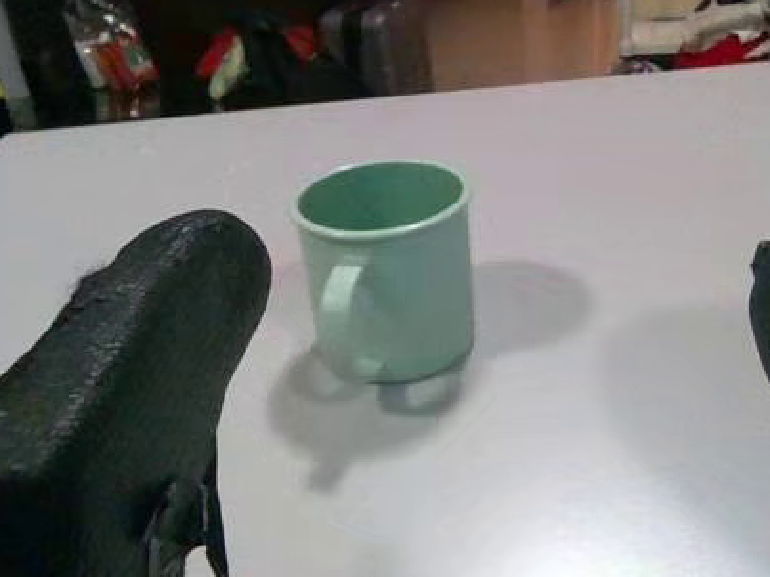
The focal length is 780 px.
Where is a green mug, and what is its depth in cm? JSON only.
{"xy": [383, 274], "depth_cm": 30.3}
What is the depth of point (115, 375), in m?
0.064
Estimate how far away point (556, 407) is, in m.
0.324
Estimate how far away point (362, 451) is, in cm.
31.3
